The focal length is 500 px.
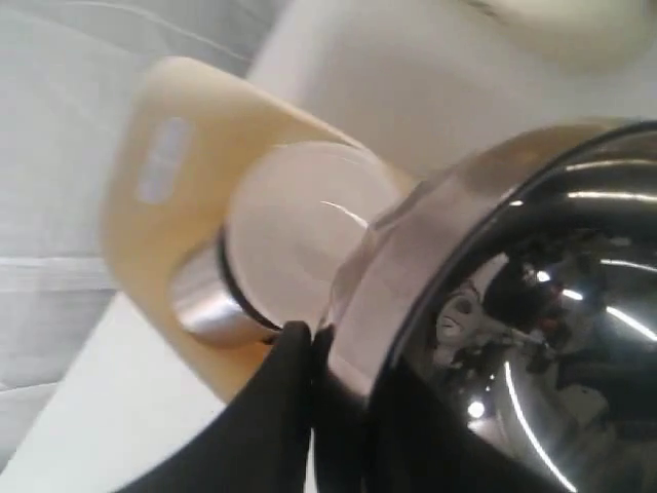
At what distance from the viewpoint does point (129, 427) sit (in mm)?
581

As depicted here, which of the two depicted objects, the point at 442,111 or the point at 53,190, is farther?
the point at 53,190

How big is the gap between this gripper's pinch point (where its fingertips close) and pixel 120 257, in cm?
29.7

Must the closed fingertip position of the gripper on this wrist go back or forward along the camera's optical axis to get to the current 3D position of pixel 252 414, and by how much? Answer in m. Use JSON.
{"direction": "back", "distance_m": 0.041}

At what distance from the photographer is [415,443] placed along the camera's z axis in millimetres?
70

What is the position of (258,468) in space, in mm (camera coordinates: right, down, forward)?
(-9, 31, 64)

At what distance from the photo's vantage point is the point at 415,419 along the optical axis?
76 mm

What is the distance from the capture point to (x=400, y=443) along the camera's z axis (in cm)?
7.0

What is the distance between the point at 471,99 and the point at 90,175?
0.408 meters

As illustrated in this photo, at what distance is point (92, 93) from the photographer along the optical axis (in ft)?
1.627

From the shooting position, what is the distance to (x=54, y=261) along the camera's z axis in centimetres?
61.5

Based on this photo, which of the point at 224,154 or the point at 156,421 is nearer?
the point at 224,154

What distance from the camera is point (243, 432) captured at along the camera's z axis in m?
0.073

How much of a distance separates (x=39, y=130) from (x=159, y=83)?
197 millimetres

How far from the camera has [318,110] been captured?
0.476m

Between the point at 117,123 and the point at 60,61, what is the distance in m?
0.088

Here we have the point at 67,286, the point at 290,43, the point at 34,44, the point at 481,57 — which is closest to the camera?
the point at 481,57

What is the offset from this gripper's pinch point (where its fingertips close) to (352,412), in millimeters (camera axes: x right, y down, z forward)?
(3, 1, -32)

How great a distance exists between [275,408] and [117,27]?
0.476 meters

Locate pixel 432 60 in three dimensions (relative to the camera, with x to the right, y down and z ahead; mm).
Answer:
(86, -133, 413)

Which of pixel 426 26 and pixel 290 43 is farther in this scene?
pixel 290 43

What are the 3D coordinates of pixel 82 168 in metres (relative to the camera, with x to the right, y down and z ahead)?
(-0.263, -0.059, 0.547)

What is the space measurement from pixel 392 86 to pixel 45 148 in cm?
34.7

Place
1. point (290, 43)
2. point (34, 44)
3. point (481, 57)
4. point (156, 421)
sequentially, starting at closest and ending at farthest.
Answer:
1. point (481, 57)
2. point (34, 44)
3. point (290, 43)
4. point (156, 421)

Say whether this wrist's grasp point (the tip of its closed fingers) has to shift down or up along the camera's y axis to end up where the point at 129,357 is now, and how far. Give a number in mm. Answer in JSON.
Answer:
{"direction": "down", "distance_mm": 126}

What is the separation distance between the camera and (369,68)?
447mm

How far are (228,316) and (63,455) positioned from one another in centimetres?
51.8
